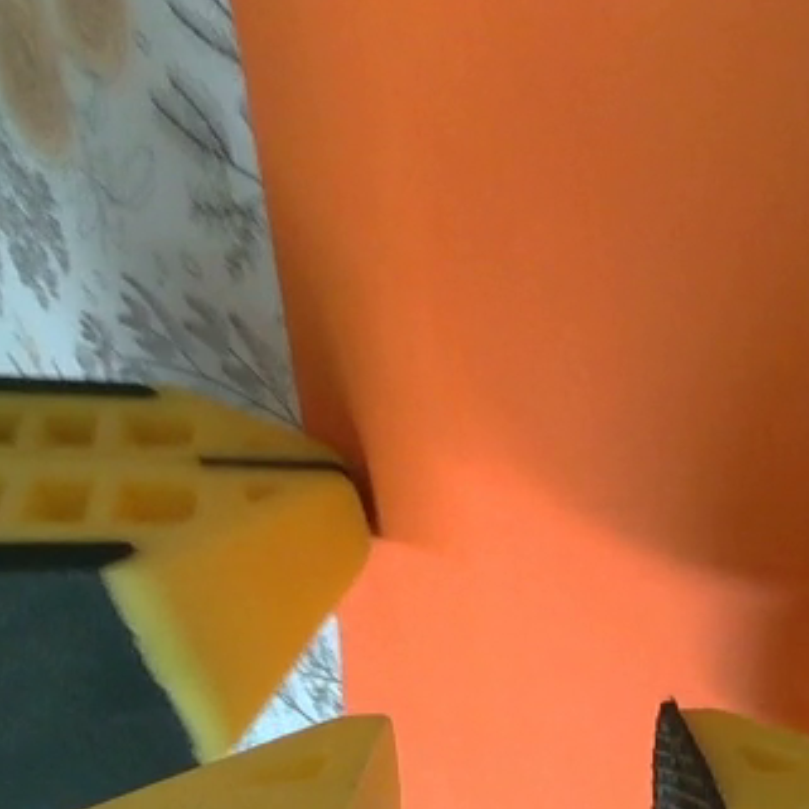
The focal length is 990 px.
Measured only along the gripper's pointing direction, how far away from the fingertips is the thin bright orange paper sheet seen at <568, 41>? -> 27 mm
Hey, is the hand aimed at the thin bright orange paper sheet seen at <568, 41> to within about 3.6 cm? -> no
